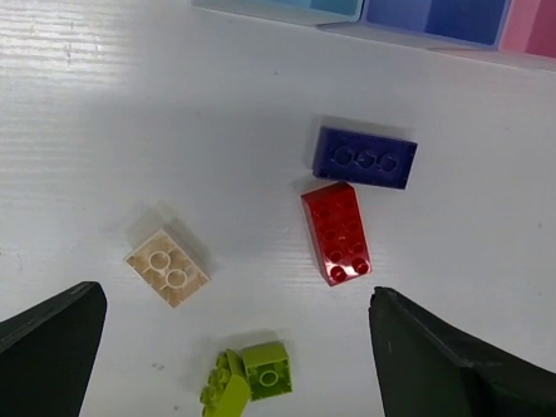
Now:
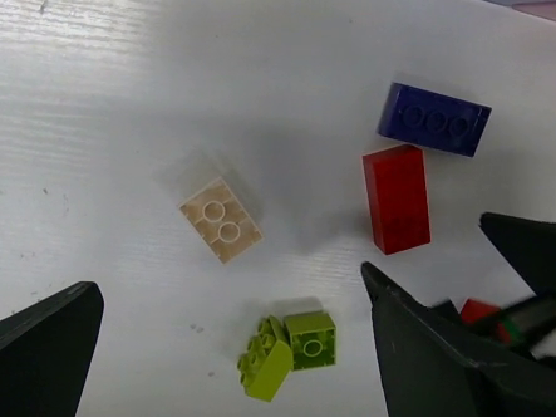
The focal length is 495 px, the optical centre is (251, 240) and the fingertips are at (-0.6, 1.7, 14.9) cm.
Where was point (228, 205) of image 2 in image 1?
[173, 254]
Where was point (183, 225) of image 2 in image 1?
[133, 274]
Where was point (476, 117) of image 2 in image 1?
[404, 153]
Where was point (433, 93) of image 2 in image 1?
[361, 134]
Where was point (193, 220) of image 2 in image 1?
[141, 270]
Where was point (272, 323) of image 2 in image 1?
[229, 357]
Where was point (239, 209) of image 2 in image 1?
[183, 257]
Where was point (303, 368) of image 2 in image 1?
[261, 398]
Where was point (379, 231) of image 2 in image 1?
[322, 264]
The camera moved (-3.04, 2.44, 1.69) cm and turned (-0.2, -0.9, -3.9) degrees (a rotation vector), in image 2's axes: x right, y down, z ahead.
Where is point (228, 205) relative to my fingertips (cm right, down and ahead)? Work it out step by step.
Same point in image 1: (173, 254)
Lens distortion: small
Corrected for the turn = (173, 254) rotated by (0.2, 0.9, 3.9) degrees = (180, 247)
Disparity in x = 180 - 228 = -48 px
Pixels from centre = 180 - 251 = -71 px
Depth = (focal length * move right - pixels from centre * move ahead) / disparity = (495 * (-3.04) - (-71) * 1.69) / (-48) = (-1504.8 - (-119.99)) / (-48) = -1384.81 / (-48) = 28.9 cm
Right of the camera = (x - centre x) * depth / focal length = (228 - 251) * 28.9 / 495 = -1.3 cm
Down from the camera = (y - centre y) * depth / focal length = (205 - 240) * 28.9 / 495 = -2.0 cm
From the fingertips = (right, down, depth) - fingertips = (-1.3, -2.0, 28.9) - (-0.6, 1.7, 14.9) = (-0.7, -3.7, 14.0) cm
Between the fingers? no
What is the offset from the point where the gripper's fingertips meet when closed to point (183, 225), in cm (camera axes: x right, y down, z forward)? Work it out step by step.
Same point in image 1: (133, 274)
Lens distortion: small
Corrected for the turn = (133, 274) rotated by (0.2, 0.9, 3.9) degrees = (139, 264)
Disparity in x = 139 - 183 = -44 px
Pixels from centre = 139 - 251 = -112 px
Depth = (focal length * move right - pixels from centre * move ahead) / disparity = (495 * (-3.04) - (-112) * 1.69) / (-44) = (-1504.8 - (-189.28)) / (-44) = -1315.52 / (-44) = 29.9 cm
Right of the camera = (x - centre x) * depth / focal length = (183 - 251) * 29.9 / 495 = -4.1 cm
Down from the camera = (y - centre y) * depth / focal length = (225 - 240) * 29.9 / 495 = -0.9 cm
From the fingertips = (right, down, depth) - fingertips = (-4.1, -0.9, 29.9) - (-0.6, 1.7, 14.9) = (-3.5, -2.6, 15.0) cm
Between the fingers? no
